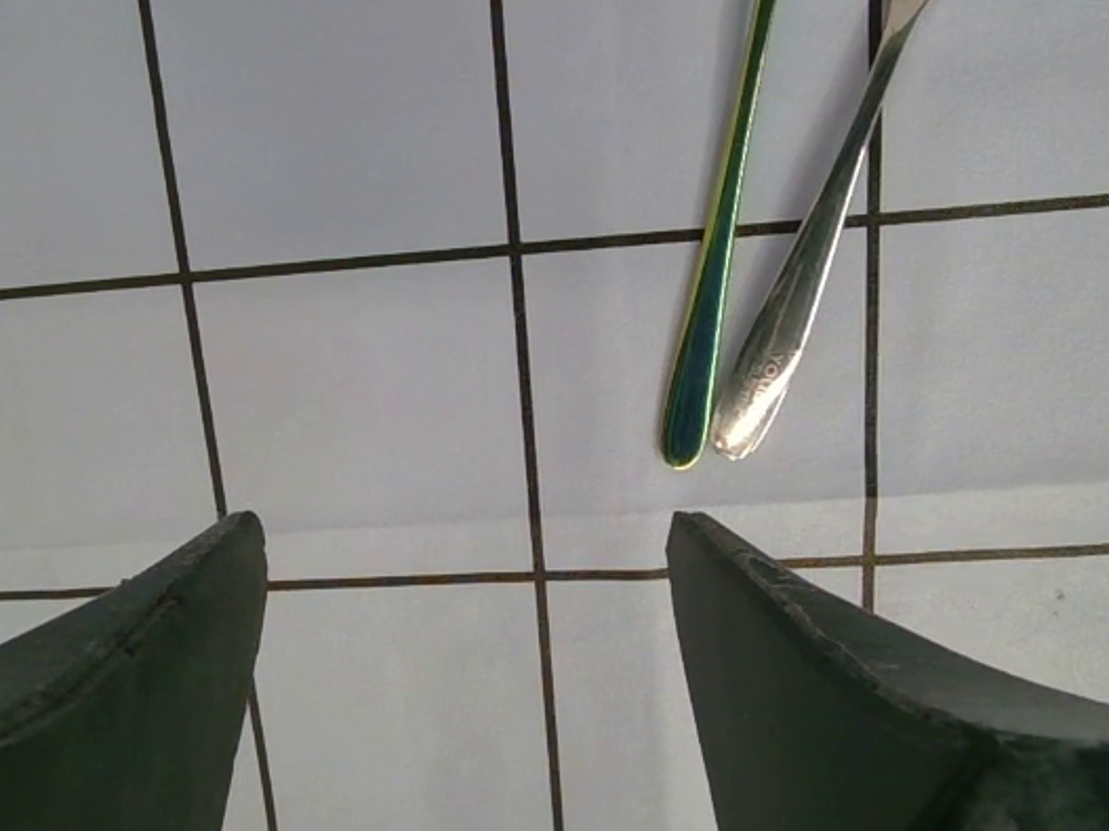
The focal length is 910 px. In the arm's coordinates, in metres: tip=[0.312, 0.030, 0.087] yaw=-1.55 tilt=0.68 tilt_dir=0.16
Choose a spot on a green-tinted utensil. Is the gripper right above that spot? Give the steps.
Green-tinted utensil: pixel (697, 356)
Going straight down, the gripper lands at: (506, 431)
Error right in the picture ≈ 0.046 m
Error up in the picture ≈ 0.019 m
Picture right, in the arm's axes = (cos(yaw), sin(yaw)) = (cos(-1.55), sin(-1.55)) = (0.021, -1.000)
Picture up, in the arm's axes = (-sin(yaw), cos(yaw)) = (1.000, 0.021)
Move = error right × picture right + error up × picture up = 0.046 × (0.021, -1.000) + 0.019 × (1.000, 0.021) = (0.020, -0.046) m
Target = tip + move = (0.312, 0.030) + (0.020, -0.046) = (0.332, -0.016) m
Distance to move = √(0.020² + (-0.046)²) = 0.050 m
Lined up (within 0.02 m)? 0.050 ≥ 0.02, so no
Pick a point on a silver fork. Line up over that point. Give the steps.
Silver fork: pixel (771, 348)
Going straight down, the gripper lands at: (506, 431)
Error right in the picture ≈ 0.063 m
Error up in the picture ≈ 0.022 m
Picture right, in the arm's axes = (cos(yaw), sin(yaw)) = (cos(-1.55), sin(-1.55)) = (0.021, -1.000)
Picture up, in the arm's axes = (-sin(yaw), cos(yaw)) = (1.000, 0.021)
Move = error right × picture right + error up × picture up = 0.063 × (0.021, -1.000) + 0.022 × (1.000, 0.021) = (0.023, -0.063) m
Target = tip + move = (0.312, 0.030) + (0.023, -0.063) = (0.335, -0.033) m
Distance to move = √(0.023² + (-0.063)²) = 0.067 m
Lined up before moving (within 0.02 m)? 0.067 ≥ 0.02, so no
